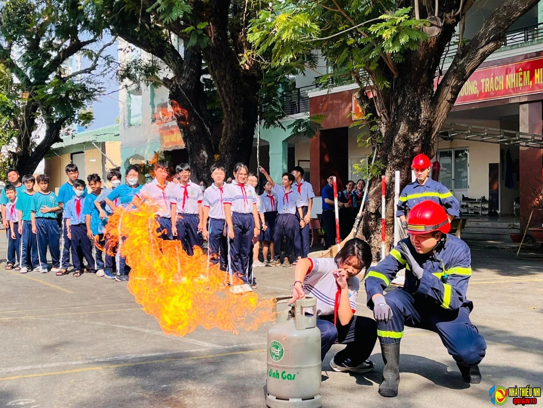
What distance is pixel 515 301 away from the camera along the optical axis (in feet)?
28.9

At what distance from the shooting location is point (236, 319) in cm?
780

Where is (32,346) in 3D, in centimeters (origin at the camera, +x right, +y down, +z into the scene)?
(-250, 149, 640)

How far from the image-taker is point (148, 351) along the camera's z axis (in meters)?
6.17

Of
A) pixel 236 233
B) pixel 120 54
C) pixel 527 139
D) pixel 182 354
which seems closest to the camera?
pixel 182 354

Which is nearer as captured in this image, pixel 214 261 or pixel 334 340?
pixel 334 340

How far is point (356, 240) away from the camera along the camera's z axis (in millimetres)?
5000

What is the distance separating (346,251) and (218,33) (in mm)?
10453

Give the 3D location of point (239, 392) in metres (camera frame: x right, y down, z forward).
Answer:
(-0.26, 1.50, 4.90)

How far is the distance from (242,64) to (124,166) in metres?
21.9

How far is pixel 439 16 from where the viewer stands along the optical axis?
1137 centimetres

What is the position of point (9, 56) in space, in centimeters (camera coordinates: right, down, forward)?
(-1044, -587, 2441)

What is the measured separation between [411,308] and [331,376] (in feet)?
3.25

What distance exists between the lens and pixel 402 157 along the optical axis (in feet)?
39.9

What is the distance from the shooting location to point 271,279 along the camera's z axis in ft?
37.5

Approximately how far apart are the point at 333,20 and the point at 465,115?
10.3 m

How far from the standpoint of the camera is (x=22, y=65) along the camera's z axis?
940 inches

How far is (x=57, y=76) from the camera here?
23750 millimetres

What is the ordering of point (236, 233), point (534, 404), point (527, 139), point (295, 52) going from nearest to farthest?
point (534, 404) < point (236, 233) < point (295, 52) < point (527, 139)

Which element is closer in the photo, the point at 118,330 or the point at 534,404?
the point at 534,404

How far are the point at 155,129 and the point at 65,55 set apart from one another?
8.54m

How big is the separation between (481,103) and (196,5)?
919cm

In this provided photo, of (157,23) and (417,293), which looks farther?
(157,23)
